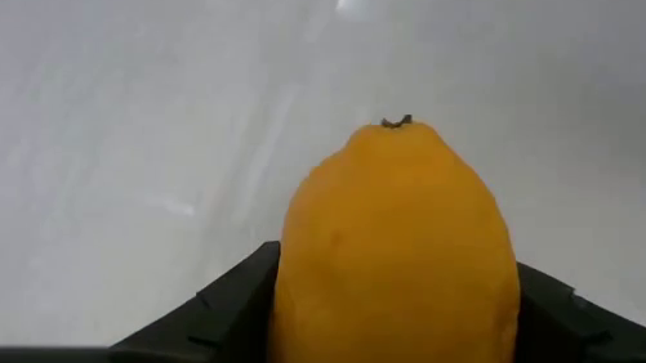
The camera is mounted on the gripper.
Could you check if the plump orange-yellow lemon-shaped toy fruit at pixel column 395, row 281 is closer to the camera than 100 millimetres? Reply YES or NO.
YES.
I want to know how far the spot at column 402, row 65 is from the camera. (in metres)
About 0.232 metres.
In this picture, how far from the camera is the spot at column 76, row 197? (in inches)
About 8.6 inches.
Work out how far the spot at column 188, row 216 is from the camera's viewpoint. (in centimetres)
About 22.1 centimetres.
